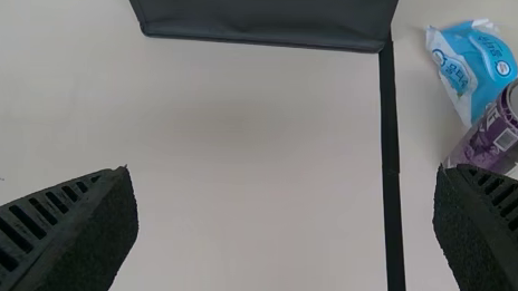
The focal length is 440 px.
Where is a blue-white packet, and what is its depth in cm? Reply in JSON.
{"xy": [476, 61], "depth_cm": 47.0}
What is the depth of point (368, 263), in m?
0.430
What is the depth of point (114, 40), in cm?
51.7
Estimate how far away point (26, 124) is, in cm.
46.6
